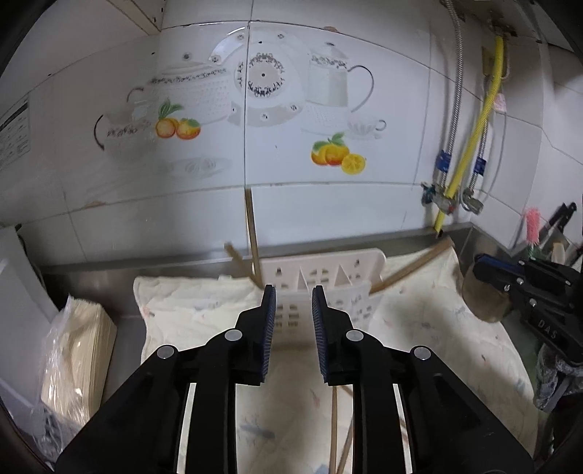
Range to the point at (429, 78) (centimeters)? It's 29.1 centimeters away.
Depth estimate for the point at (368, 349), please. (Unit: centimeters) Roughly 7.0 centimeters from the viewpoint.
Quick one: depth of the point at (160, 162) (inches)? 10.4 inches from the camera.
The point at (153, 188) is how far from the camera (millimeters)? About 280 millimeters.
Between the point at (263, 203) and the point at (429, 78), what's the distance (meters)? Around 0.399 meters, point to point.
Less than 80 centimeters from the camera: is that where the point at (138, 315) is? yes
